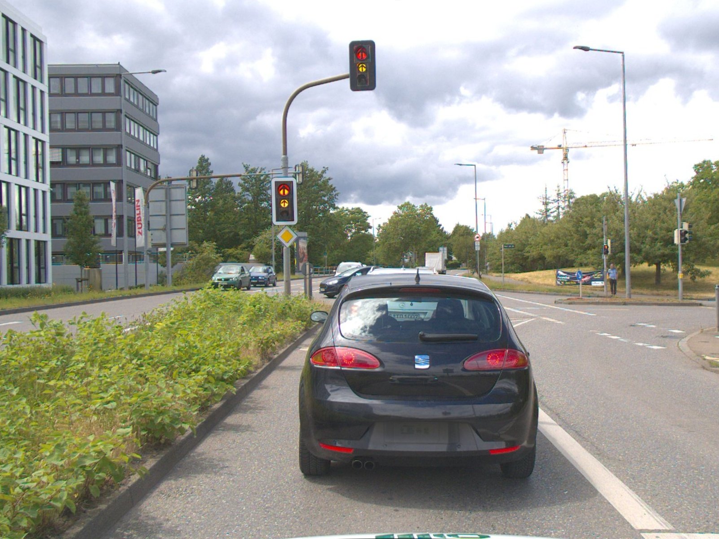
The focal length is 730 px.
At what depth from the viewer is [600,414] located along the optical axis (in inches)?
301

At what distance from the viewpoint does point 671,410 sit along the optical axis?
7.80 m

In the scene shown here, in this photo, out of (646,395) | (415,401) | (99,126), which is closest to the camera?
(415,401)

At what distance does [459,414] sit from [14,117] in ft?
171

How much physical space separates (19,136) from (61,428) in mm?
50992

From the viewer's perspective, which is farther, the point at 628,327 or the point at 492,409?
the point at 628,327

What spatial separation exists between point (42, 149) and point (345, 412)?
56017mm

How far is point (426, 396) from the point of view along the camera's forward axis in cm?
479

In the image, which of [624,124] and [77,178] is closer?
[624,124]

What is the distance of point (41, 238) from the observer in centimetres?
5362

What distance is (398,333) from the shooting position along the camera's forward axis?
17.5ft

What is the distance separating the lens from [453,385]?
15.5ft

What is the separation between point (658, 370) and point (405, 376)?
24.6 feet

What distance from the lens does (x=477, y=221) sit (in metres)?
66.1

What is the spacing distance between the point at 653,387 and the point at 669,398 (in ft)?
2.56

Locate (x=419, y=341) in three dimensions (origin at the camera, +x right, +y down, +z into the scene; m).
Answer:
(0.41, 0.47, 4.94)

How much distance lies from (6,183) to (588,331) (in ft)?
141

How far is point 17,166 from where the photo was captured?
167 ft

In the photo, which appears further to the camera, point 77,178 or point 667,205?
point 77,178

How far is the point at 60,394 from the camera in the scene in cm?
629

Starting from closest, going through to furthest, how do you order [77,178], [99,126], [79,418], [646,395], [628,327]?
1. [79,418]
2. [646,395]
3. [628,327]
4. [77,178]
5. [99,126]

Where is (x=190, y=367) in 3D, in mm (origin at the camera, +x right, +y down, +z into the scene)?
(-1738, 966, 7595)

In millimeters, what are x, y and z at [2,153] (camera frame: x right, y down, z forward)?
(-23154, -7150, 48253)
